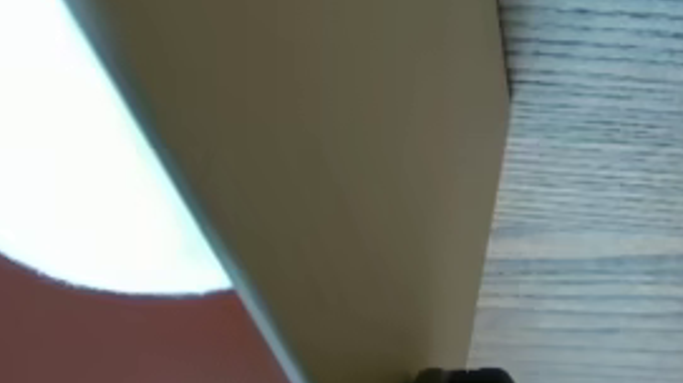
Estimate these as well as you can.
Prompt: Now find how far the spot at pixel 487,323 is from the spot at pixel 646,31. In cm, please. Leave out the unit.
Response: 11.6

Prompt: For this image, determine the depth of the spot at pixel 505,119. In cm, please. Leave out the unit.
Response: 15.7

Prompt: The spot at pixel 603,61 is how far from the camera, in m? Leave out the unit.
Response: 0.149

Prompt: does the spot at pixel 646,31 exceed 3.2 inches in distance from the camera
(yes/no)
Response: yes

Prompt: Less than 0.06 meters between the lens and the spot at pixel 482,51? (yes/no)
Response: no

